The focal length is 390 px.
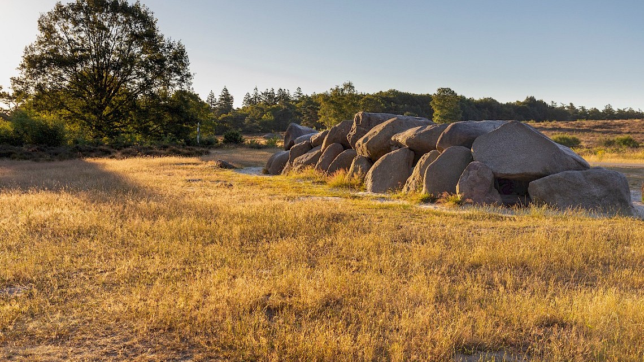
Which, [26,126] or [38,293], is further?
[26,126]

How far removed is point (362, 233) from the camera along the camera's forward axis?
22.0ft

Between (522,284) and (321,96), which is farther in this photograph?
(321,96)

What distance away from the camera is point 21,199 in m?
9.04

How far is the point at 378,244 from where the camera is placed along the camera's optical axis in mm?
5941

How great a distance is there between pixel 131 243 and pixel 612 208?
1004cm

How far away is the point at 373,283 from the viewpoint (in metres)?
4.35

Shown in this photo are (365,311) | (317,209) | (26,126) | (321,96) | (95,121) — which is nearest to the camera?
(365,311)

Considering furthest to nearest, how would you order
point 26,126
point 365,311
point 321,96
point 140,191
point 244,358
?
point 321,96, point 26,126, point 140,191, point 365,311, point 244,358

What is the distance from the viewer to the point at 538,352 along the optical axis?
10.3ft

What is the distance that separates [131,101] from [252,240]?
1251 inches

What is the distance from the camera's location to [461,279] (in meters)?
4.64

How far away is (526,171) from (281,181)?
28.2ft

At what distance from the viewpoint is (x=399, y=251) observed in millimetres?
5613

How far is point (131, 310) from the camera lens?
3.72 m

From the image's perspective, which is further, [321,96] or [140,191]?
[321,96]

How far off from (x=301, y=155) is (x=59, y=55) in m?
23.9

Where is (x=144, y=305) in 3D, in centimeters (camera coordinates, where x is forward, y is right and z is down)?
(379, -175, 122)

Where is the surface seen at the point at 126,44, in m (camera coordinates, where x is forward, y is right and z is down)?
(32.28, -16.38, -11.39)

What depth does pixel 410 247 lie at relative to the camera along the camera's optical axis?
19.3ft

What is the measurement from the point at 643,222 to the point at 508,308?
625 cm

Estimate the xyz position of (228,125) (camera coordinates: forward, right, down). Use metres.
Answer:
(71.69, -17.38, -10.39)

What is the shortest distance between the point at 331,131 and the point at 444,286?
44.9ft
